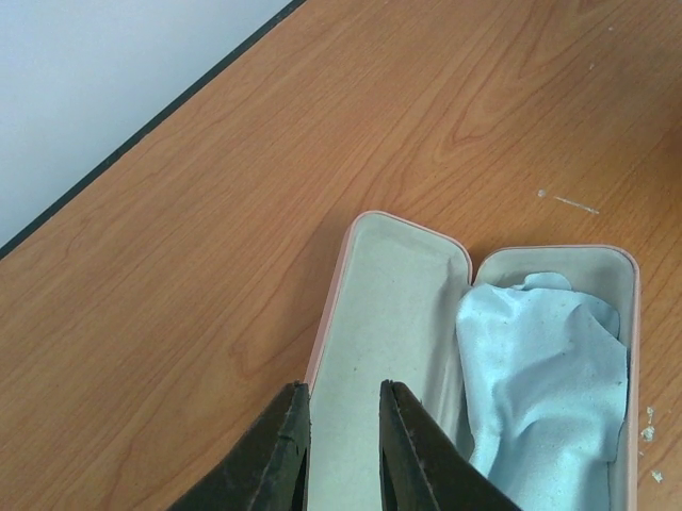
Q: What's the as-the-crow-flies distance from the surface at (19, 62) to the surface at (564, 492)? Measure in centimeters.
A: 39.2 cm
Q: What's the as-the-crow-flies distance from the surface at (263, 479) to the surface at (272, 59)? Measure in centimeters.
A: 33.8 cm
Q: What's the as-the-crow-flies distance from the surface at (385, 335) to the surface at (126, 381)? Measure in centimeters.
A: 15.9 cm
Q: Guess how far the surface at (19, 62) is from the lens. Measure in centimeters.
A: 27.8 cm
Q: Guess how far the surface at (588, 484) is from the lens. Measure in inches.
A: 6.1 in
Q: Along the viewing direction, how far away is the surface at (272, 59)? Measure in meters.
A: 0.334 m
